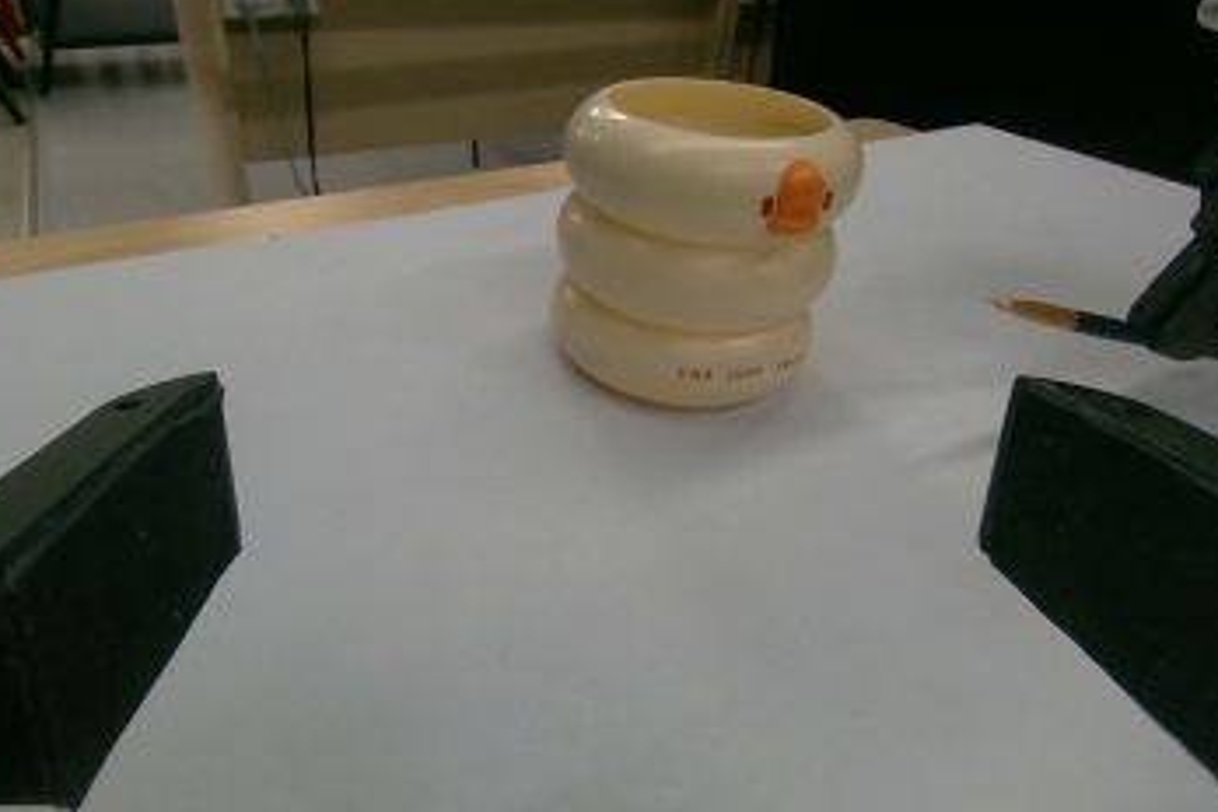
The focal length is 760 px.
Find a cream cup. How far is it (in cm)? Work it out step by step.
Location: (712, 159)
Edge pixels: (565, 137), (855, 186)
Apparent size = √((855 - 565)² + (186 - 137)²) = 294 px
Actual size ≈ 9.5 cm
Depth = focal length × actual size / apparent size = 760 × 9.5 / 294 = 24.6 cm
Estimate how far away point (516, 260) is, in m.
0.38
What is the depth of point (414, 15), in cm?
149.0
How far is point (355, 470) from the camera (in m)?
0.25
